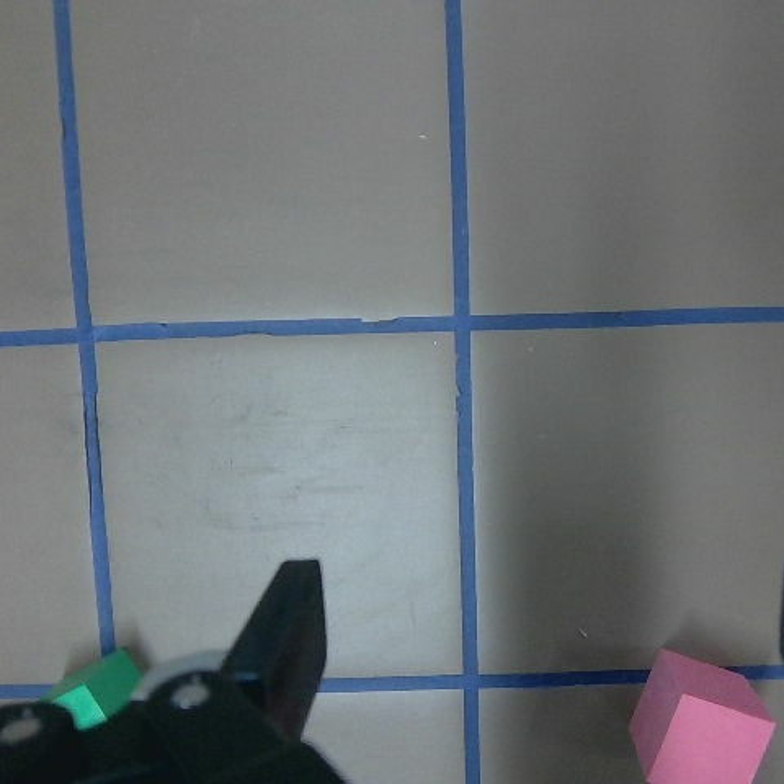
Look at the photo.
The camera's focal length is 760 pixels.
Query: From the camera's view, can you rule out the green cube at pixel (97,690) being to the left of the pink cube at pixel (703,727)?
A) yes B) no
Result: B
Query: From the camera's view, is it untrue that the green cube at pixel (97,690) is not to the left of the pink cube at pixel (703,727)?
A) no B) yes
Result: B
